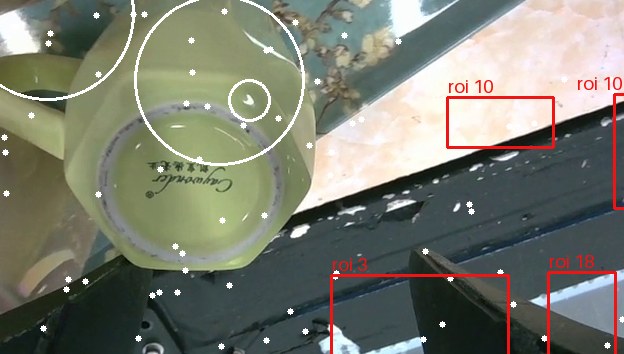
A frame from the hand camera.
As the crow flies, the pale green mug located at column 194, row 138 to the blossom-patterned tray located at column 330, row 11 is 15 cm.
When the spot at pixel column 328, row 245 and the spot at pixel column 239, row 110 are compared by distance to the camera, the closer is the spot at pixel column 239, row 110.
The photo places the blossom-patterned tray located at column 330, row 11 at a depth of 21 cm.
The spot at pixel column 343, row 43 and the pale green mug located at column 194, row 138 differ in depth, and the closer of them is the pale green mug located at column 194, row 138.
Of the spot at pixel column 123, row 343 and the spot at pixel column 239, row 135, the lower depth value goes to the spot at pixel column 239, row 135.
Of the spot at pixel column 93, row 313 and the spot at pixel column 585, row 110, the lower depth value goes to the spot at pixel column 93, row 313.
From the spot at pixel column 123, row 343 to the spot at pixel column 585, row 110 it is 26 cm.
